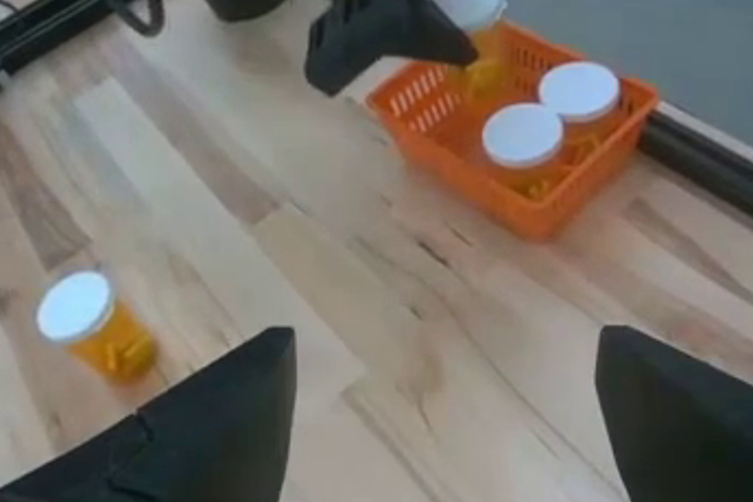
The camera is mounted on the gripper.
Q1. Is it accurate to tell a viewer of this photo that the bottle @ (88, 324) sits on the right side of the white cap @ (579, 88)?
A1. No.

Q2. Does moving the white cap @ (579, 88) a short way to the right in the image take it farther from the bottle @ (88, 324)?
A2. Yes.

